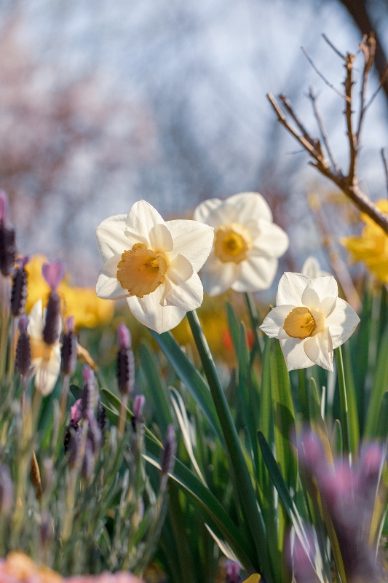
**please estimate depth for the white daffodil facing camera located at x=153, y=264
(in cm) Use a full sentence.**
The white daffodil facing camera located at x=153, y=264 sits 54.8 centimeters from the camera.

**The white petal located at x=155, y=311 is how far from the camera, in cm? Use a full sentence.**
The white petal located at x=155, y=311 is at a depth of 54.9 centimeters.

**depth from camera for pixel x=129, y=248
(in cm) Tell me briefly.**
The z-distance from the camera to pixel x=129, y=248 is 55.7 centimeters.

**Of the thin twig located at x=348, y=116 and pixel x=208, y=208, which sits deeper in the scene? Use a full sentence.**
Between the thin twig located at x=348, y=116 and pixel x=208, y=208, the more distant from the lens is pixel x=208, y=208.

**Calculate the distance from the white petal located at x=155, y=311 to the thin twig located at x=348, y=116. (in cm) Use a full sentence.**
The white petal located at x=155, y=311 and the thin twig located at x=348, y=116 sit about 24.0 centimeters from each other.

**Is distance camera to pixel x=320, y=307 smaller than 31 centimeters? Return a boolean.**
false

